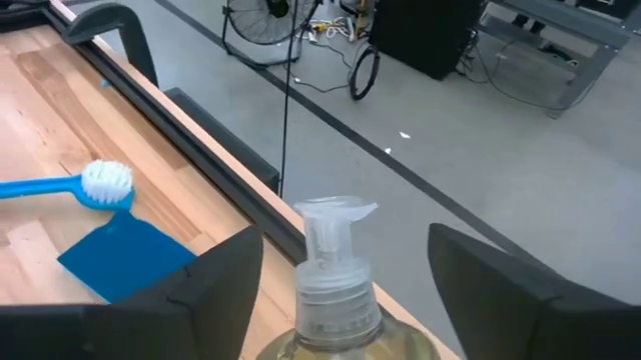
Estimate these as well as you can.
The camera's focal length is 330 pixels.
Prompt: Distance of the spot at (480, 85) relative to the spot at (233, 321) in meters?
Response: ~2.47 m.

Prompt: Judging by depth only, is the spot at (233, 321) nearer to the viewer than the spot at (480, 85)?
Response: Yes.

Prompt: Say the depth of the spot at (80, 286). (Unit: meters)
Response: ~0.25 m.

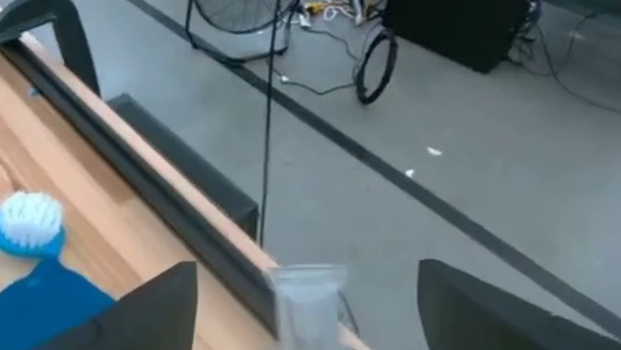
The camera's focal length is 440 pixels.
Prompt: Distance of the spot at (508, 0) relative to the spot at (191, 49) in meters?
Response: ~1.39 m.

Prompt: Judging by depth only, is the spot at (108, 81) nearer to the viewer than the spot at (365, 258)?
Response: No.

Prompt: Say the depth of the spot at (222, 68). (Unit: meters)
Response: ~1.97 m.

